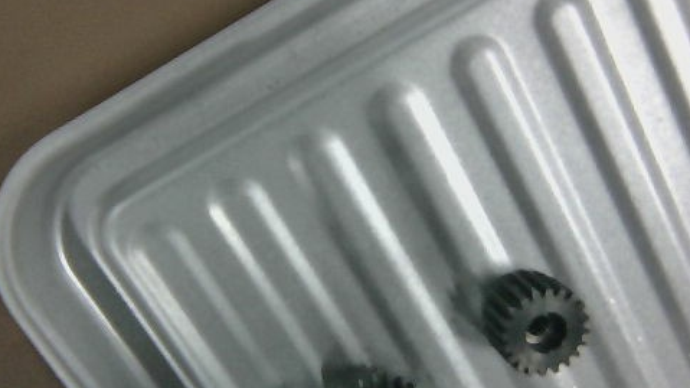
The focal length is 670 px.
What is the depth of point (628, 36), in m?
0.147
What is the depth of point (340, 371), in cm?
16.1
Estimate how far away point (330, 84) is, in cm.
14.4
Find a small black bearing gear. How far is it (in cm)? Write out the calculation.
Location: (535, 318)
Endpoints: (499, 280), (569, 359)
Size in pixels = √((569 - 499)² + (359 - 280)²) = 106 px
True size ≈ 2.3 cm
Depth = focal length × true size / size in pixels = 670 × 2.3 / 106 = 14.5 cm
